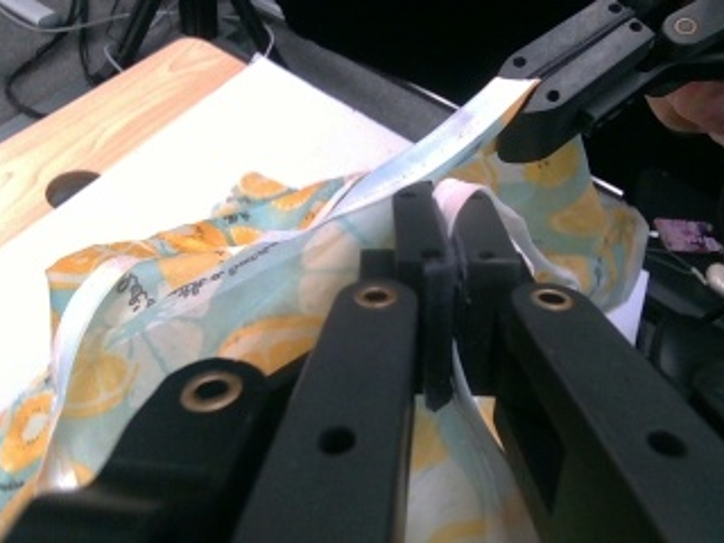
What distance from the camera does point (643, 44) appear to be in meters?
0.13

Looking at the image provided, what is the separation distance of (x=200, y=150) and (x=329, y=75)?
46.81 inches

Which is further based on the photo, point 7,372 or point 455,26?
point 455,26

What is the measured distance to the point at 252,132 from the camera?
1.651 ft

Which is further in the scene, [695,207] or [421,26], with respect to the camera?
[421,26]

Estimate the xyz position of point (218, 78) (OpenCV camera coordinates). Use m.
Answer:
(-0.159, -0.217, 0.563)

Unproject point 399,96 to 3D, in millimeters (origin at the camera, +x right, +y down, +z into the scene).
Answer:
(121, -558, 1555)

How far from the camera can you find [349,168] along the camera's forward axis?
50.4cm

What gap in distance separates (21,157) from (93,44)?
3.865 feet

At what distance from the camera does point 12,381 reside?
13.16 inches

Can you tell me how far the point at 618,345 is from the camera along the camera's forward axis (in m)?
0.06

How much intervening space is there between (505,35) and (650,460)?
1.32 meters

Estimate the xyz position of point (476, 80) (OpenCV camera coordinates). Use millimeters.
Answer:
(315, -525, 1324)

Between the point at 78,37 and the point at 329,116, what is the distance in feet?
4.11

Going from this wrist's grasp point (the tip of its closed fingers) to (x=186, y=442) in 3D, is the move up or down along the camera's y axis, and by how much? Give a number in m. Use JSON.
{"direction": "down", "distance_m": 0.022}

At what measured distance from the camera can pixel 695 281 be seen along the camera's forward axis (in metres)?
0.83

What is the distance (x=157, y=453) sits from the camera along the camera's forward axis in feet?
0.16

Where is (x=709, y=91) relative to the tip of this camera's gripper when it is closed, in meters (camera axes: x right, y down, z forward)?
(0.105, -0.057, 0.050)

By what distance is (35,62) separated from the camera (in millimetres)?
1339

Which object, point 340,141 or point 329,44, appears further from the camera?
point 329,44

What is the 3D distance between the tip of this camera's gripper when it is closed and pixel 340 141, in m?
0.44

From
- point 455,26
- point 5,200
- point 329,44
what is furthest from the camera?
point 329,44

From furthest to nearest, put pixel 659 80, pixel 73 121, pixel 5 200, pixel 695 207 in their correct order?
1. pixel 695 207
2. pixel 73 121
3. pixel 5 200
4. pixel 659 80

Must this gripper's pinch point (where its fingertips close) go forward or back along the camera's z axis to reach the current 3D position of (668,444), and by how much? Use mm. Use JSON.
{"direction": "back", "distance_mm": 61}

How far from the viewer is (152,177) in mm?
447

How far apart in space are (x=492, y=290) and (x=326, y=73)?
5.280 feet

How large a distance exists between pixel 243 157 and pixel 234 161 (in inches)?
0.41
